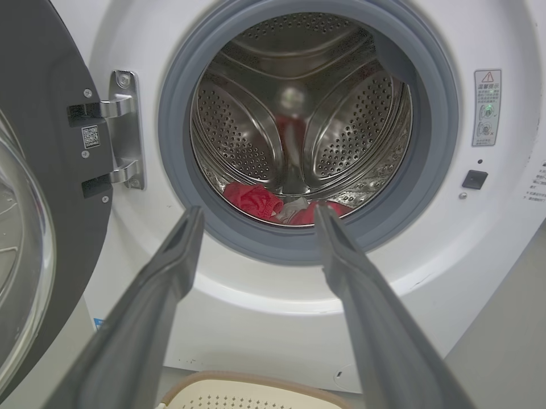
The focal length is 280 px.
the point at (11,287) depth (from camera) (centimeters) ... 22.4
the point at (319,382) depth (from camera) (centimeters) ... 53.7
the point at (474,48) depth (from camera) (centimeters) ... 26.8
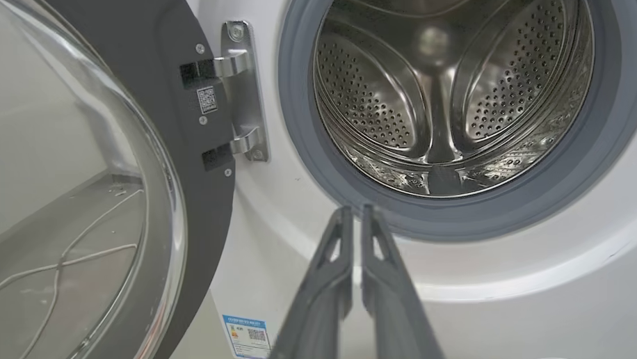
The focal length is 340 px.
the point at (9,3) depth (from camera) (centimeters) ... 20.2
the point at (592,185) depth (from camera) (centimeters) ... 32.0
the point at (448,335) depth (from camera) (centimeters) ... 44.6
